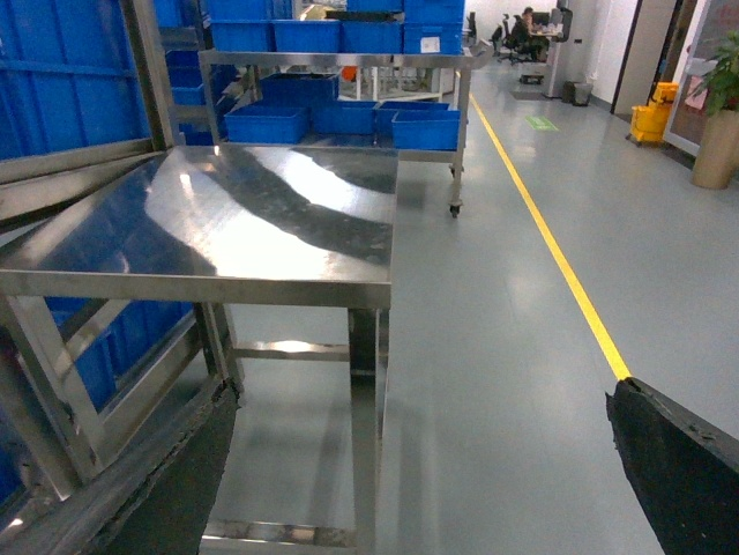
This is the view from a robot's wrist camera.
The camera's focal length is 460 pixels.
### Distance to point [181, 165] exceeds distance to point [338, 275] by how much in m?
Roughly 0.422 m

### please estimate depth for point [191, 357]
In m, please.
Roughly 1.363 m

### Give me the depth of point [415, 481]. In m, please.
Roughly 1.236 m

### I wonder if point [285, 201] is further away from the camera than point [360, 352]. (yes/no)
Yes

